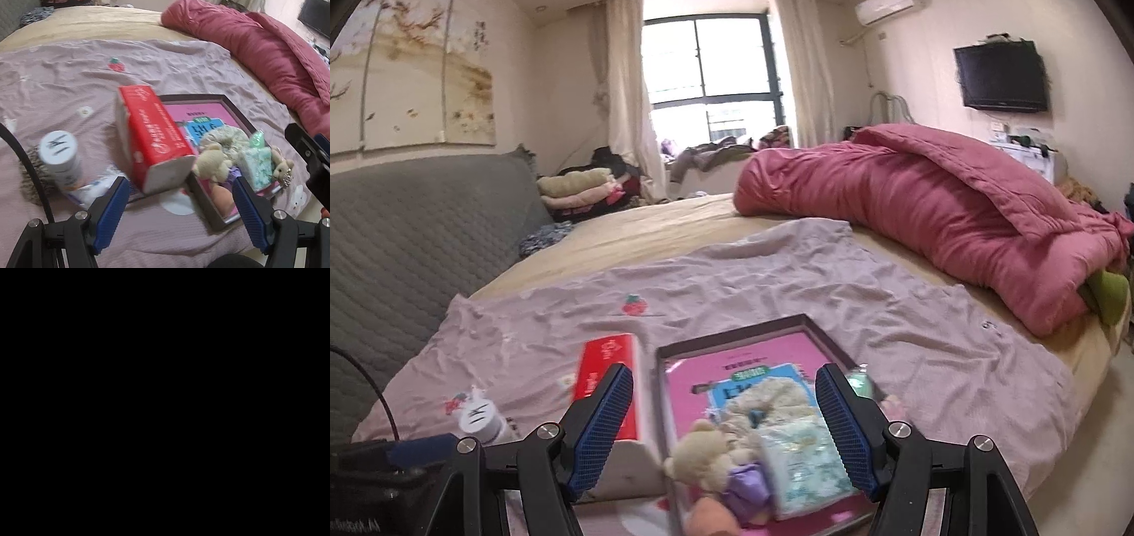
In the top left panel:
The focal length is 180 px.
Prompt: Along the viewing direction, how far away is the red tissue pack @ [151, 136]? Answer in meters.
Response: 0.244 m

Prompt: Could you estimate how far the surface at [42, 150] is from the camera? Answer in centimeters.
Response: 17.2 cm

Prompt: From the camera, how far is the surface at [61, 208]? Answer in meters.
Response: 0.217 m

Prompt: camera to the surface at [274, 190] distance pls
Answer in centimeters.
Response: 30.7 cm

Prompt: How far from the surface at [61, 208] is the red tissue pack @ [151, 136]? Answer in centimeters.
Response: 17.7 cm

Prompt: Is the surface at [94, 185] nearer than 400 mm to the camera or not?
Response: Yes

